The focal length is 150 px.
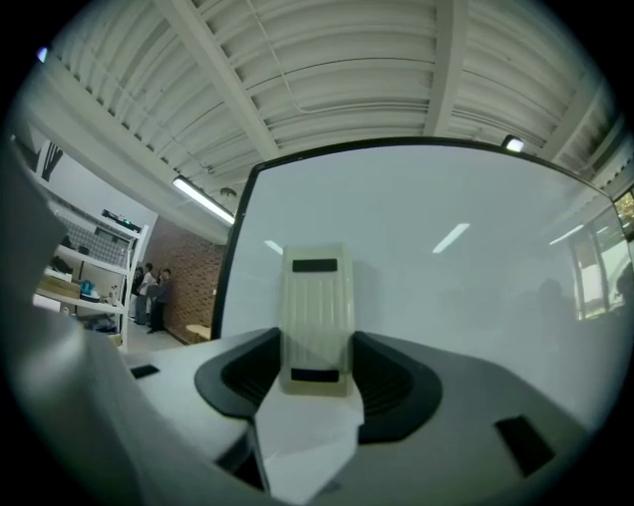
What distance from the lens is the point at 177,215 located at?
6.972 feet

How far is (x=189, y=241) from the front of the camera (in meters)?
3.64

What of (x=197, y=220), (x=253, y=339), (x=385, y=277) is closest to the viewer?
(x=253, y=339)

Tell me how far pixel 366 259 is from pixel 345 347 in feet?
0.27

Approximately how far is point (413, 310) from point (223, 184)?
263.7 cm

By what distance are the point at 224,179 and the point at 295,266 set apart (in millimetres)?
2469

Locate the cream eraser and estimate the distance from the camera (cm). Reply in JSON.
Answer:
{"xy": [318, 296], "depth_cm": 10.3}

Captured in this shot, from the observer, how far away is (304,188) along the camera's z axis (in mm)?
197

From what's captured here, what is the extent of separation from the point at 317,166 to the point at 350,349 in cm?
23.1

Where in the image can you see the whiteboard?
(467, 288)

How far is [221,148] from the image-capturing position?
54.43 inches

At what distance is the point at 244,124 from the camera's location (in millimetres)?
977

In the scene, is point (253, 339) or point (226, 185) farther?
point (226, 185)

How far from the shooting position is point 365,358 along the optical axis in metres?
0.08

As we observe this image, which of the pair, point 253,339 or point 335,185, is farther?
point 335,185

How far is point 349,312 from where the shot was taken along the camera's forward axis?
3.92 inches

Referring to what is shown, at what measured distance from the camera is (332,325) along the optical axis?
3.89 inches

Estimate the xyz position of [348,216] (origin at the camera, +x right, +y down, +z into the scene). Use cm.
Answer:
(3.4, -3.9, 15.9)

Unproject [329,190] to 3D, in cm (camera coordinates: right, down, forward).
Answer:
(1.6, -7.8, 18.1)
